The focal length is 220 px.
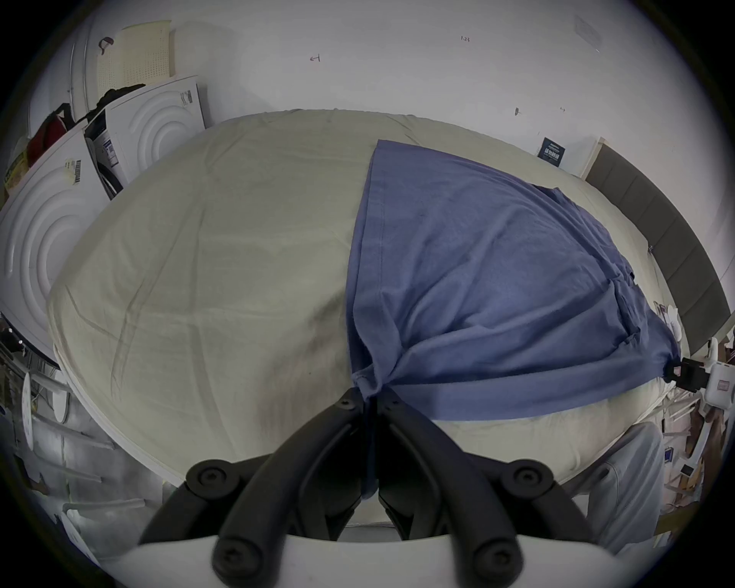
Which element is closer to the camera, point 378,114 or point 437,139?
point 437,139

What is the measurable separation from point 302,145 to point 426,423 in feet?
1.60

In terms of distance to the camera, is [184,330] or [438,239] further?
[438,239]

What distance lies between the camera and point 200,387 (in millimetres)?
123

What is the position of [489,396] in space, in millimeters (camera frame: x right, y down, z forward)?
(94, 78, 139)

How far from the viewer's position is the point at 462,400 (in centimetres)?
13.8

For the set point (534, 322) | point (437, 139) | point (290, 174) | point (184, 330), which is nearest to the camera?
point (184, 330)

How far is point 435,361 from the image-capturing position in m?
0.15

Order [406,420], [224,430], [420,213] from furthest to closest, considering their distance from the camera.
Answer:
[420,213]
[224,430]
[406,420]

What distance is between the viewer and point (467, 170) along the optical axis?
1.100ft

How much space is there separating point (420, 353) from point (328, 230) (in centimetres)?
15.3

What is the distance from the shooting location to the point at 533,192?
0.34 metres

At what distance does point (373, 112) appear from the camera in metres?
0.66

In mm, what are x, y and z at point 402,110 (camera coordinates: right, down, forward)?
(160, -862, 770)

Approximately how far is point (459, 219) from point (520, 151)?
0.85 meters

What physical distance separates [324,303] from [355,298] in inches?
1.00

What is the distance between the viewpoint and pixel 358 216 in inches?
9.23

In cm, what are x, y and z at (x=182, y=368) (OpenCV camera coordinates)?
(-15.0, 6.0, 12.8)

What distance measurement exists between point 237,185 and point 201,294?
0.20m

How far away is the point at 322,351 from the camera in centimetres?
15.1

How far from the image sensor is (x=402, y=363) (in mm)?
145

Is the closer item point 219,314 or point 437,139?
point 219,314

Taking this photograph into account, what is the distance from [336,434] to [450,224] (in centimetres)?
24.6
